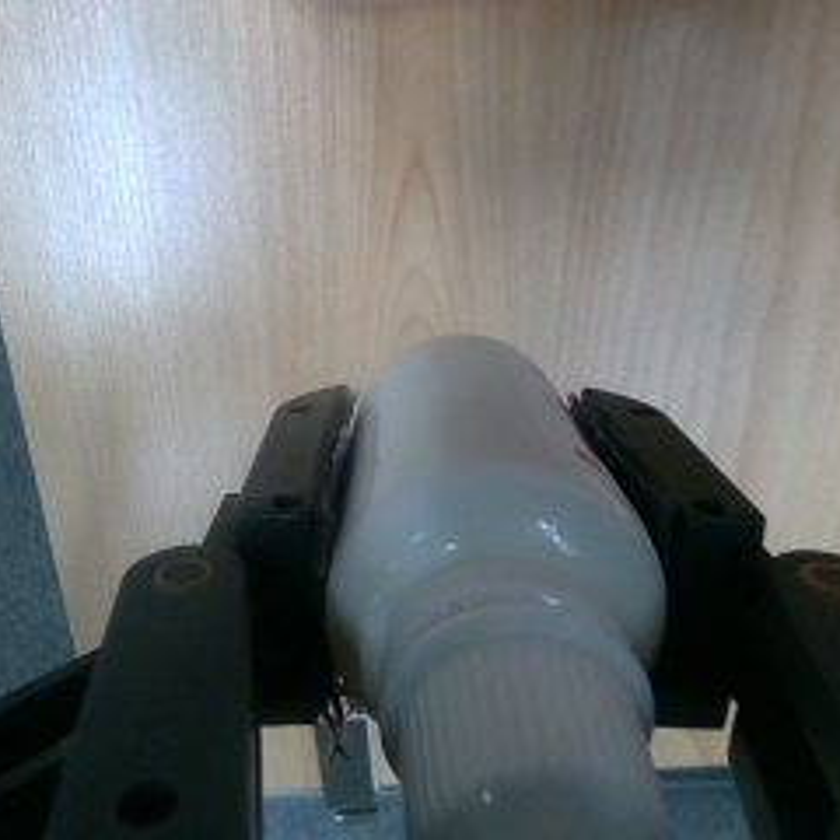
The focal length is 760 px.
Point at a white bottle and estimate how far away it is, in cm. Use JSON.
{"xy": [495, 586], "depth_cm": 6.7}
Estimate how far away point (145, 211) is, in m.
0.217
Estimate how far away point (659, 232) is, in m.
0.227
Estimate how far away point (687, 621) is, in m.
0.078
